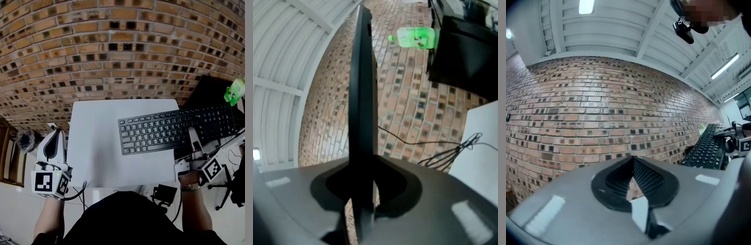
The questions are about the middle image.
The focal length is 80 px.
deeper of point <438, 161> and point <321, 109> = Point <321, 109>
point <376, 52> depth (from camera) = 592 millimetres
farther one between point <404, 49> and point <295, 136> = Point <295, 136>
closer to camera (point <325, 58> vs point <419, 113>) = Point <419, 113>
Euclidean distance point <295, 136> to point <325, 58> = 1363 millimetres
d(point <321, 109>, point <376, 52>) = 799 millimetres
